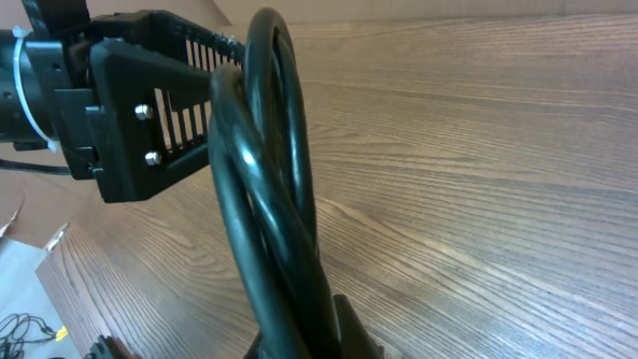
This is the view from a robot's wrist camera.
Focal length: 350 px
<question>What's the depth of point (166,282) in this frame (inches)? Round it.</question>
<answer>24 inches</answer>
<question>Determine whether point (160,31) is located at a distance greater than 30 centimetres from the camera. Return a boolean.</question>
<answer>False</answer>
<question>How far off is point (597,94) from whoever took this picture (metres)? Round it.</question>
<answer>0.41 metres</answer>
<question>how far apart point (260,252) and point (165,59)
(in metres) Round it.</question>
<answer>0.11 metres</answer>
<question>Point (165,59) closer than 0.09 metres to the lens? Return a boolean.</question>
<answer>False</answer>
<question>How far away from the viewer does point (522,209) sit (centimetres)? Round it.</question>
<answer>38 centimetres</answer>
